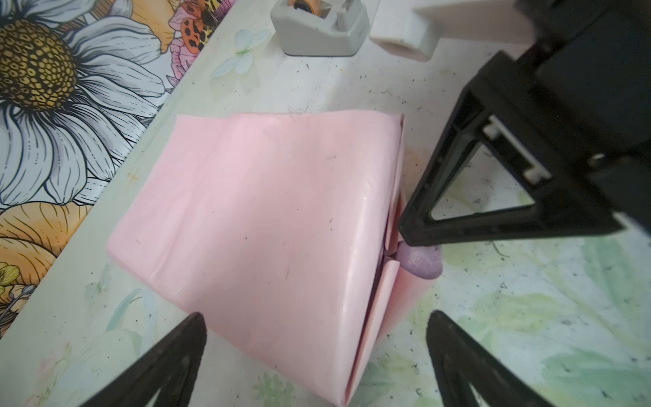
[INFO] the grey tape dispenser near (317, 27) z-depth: 27.0 centimetres
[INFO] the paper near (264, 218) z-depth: 13.9 centimetres
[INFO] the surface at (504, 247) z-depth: 15.7 centimetres
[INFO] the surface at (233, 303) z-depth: 12.8 centimetres
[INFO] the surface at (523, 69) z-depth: 8.0 centimetres
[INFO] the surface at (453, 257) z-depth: 16.5 centimetres
